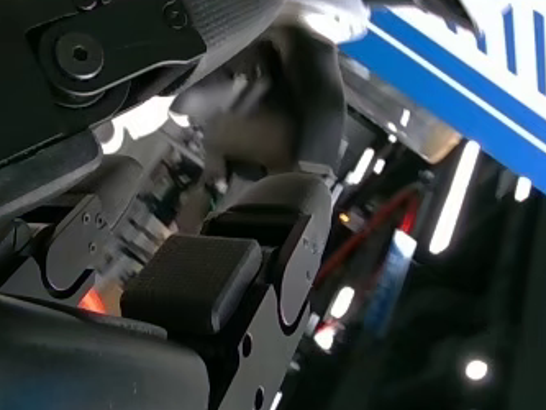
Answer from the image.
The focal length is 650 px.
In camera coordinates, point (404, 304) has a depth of 155.3in.
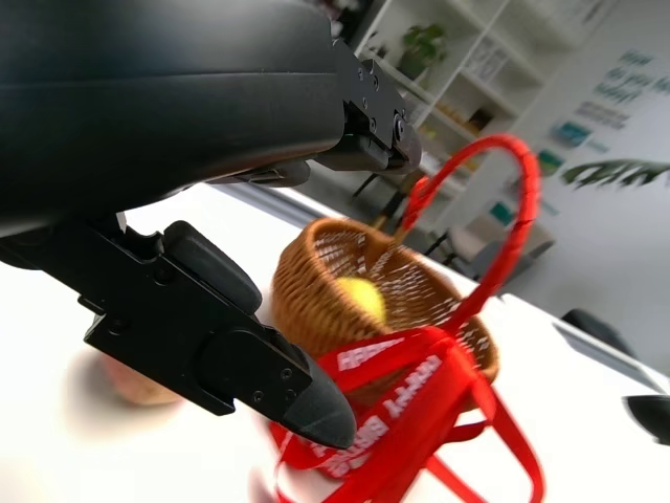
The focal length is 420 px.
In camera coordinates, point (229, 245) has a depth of 16.1in.
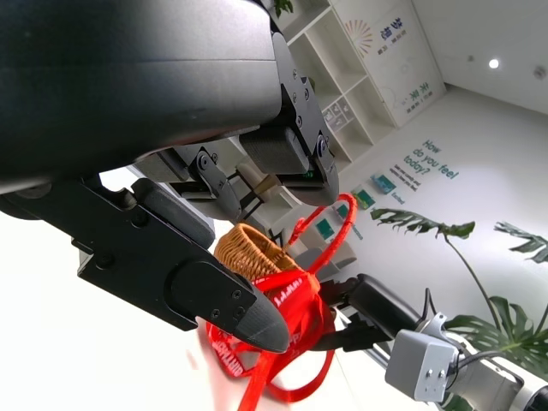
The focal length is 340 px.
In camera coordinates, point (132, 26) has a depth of 2.4in.
